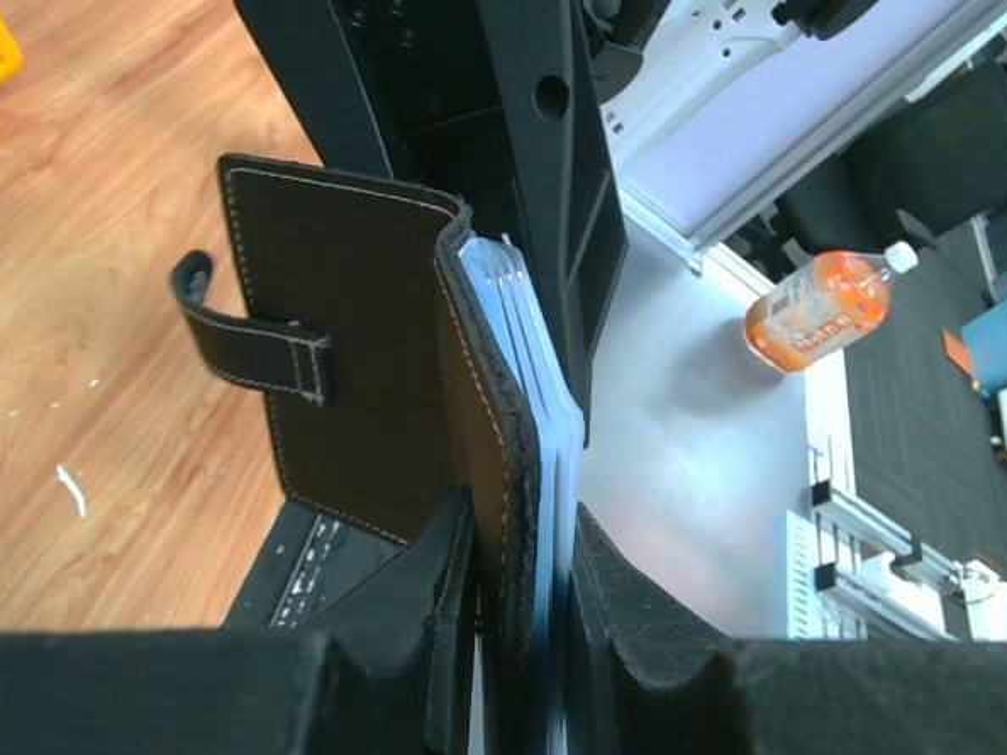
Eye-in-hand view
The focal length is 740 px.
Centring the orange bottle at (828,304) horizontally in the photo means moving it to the left.
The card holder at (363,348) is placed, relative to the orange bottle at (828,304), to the left in this shot.
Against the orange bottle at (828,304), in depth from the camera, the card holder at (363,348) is closer.
